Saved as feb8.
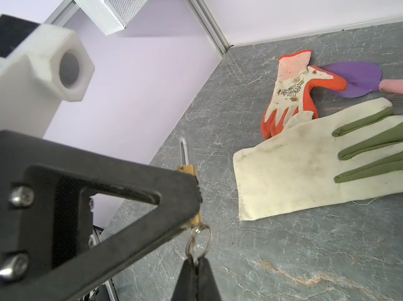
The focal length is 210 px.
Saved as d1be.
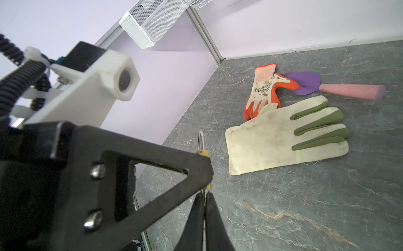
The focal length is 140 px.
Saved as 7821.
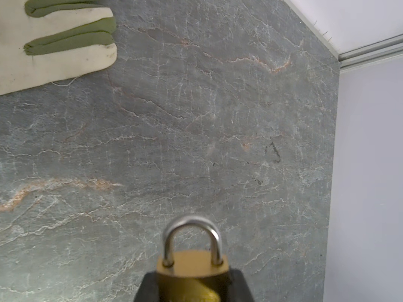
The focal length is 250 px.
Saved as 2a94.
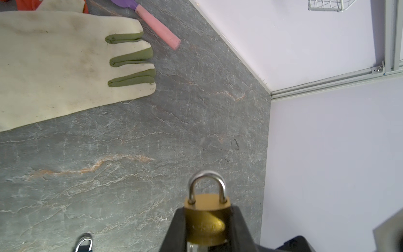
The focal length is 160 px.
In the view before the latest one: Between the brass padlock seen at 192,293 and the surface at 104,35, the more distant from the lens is the surface at 104,35.
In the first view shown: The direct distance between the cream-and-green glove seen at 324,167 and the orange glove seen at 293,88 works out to 17.5 cm.
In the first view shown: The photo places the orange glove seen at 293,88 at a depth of 43.1 cm.
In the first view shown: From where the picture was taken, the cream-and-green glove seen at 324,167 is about 32.6 cm away.
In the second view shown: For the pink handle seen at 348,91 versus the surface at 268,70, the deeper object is the surface at 268,70.
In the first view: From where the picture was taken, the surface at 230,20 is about 67.6 cm away.
